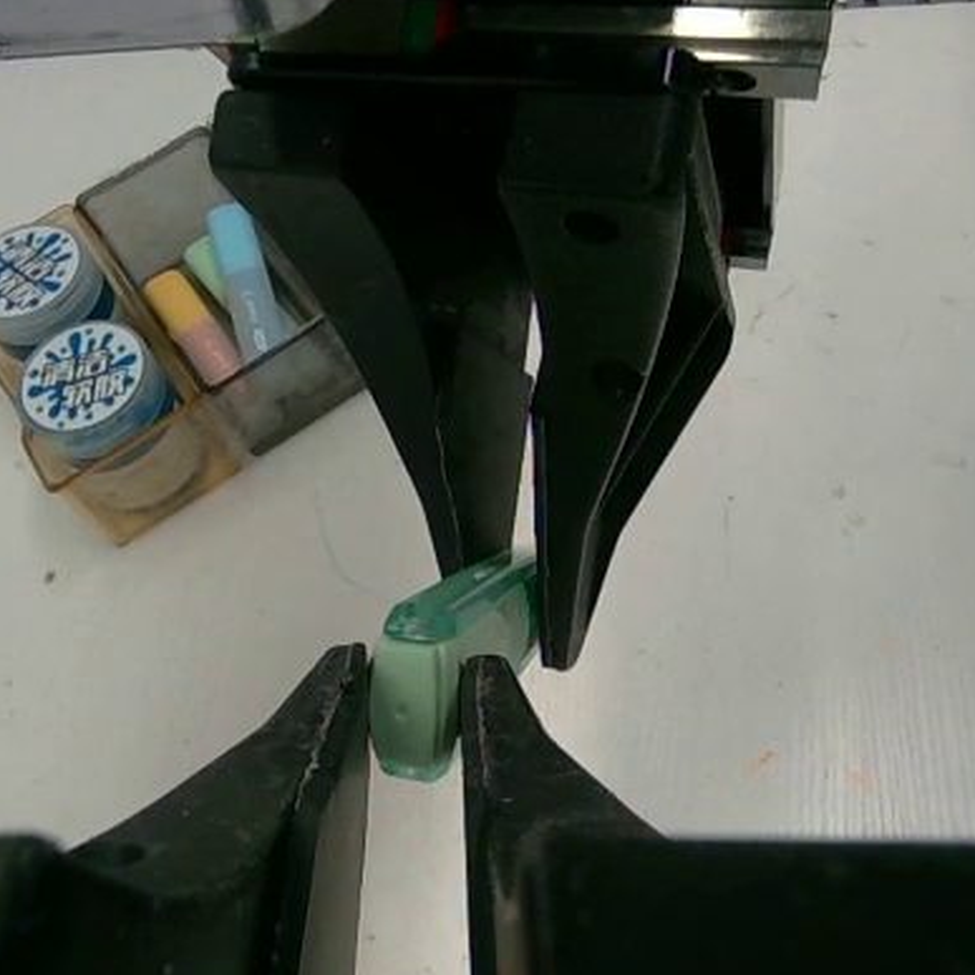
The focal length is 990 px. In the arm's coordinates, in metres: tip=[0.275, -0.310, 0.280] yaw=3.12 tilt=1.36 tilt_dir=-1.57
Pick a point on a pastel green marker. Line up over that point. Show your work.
Pastel green marker: at (479, 613)
Going straight down, the gripper lands at: (421, 677)
Offset right in the picture ≈ 0.008 m
Offset up in the picture ≈ 0.012 m
Picture right, in the arm's axes = (cos(yaw), sin(yaw)) = (cos(3.12), sin(3.12)) = (-1.000, 0.022)
Picture up, in the arm's axes = (-sin(yaw), cos(yaw)) = (-0.022, -1.000)
Move = offset right × picture right + offset up × picture up = 0.008 × (-1.000, 0.022) + 0.012 × (-0.022, -1.000) = (-0.008, -0.012) m
New position = tip + move = (0.275, -0.310) + (-0.008, -0.012) = (0.267, -0.322) m
Distance to move = √((-0.008)² + (-0.012)²) = 0.014 m
Lined up before moving (within 0.02 m)? 0.014 < 0.02, so yes
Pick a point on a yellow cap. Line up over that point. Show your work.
Yellow cap: at (170, 293)
Going straight down, the gripper lands at: (421, 677)
Offset right in the picture ≈ -0.186 m
Offset up in the picture ≈ 0.317 m
Picture right, in the arm's axes = (cos(yaw), sin(yaw)) = (cos(3.12), sin(3.12)) = (-1.000, 0.022)
Picture up, in the arm's axes = (-sin(yaw), cos(yaw)) = (-0.022, -1.000)
Move = offset right × picture right + offset up × picture up = -0.186 × (-1.000, 0.022) + 0.317 × (-0.022, -1.000) = (0.179, -0.321) m
New position = tip + move = (0.275, -0.310) + (0.179, -0.321) = (0.454, -0.631) m
Distance to move = √(0.179² + (-0.321)²) = 0.368 m
Lined up before moving (within 0.02 m)? 0.368 ≥ 0.02, so no
